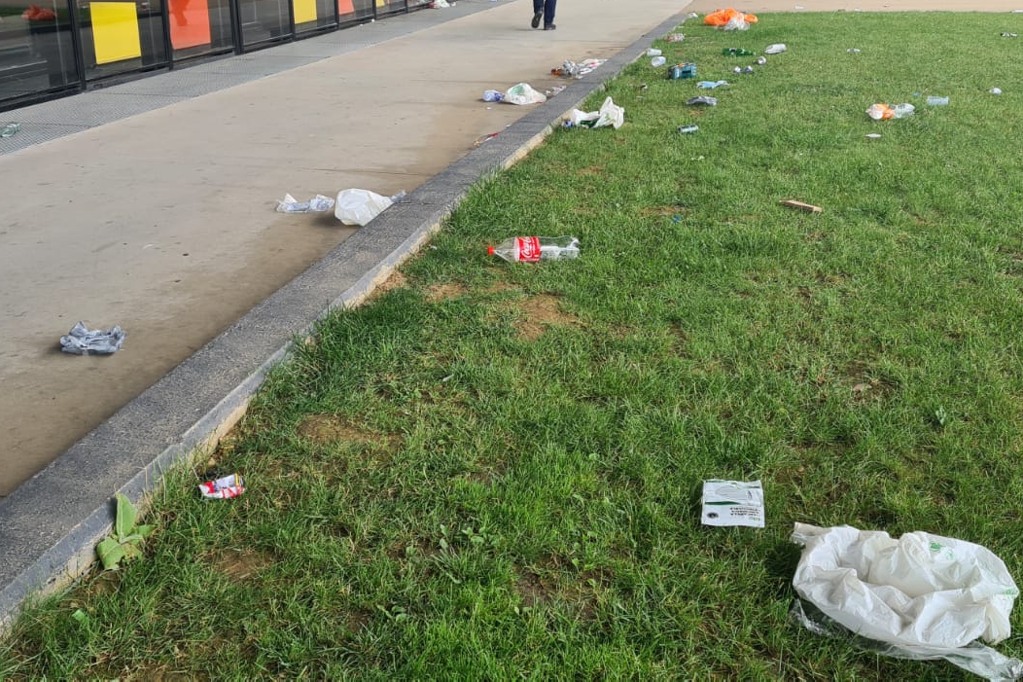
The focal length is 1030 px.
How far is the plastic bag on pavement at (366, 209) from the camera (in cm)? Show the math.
Edge pixels: (333, 204), (392, 204)
Physical span: about 30.8 cm
Span in the image = 392 - 333 = 59 px
Depth = focal length * physical span / span in the image = 1030 * 30.8 / 59 = 537.7 cm
